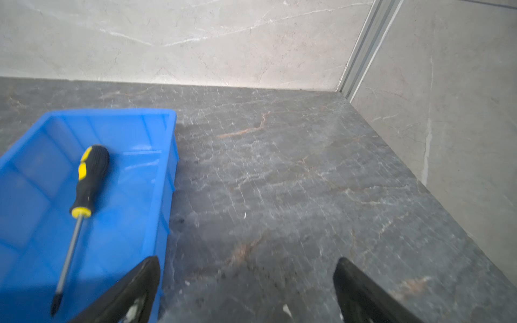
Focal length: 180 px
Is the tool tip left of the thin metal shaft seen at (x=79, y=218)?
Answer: no
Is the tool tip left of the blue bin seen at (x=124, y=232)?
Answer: no
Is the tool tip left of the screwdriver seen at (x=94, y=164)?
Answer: no
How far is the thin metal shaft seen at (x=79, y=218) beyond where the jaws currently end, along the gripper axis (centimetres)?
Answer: 6.8
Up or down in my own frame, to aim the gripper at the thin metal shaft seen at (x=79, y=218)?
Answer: down
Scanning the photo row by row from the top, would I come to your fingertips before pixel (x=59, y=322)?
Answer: yes
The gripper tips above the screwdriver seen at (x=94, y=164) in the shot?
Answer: no
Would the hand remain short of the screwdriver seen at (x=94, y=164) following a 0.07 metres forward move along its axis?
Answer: yes
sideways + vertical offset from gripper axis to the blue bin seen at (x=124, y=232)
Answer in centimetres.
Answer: 11.7 left; 4.8 down
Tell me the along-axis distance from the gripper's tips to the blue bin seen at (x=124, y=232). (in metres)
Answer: 0.066
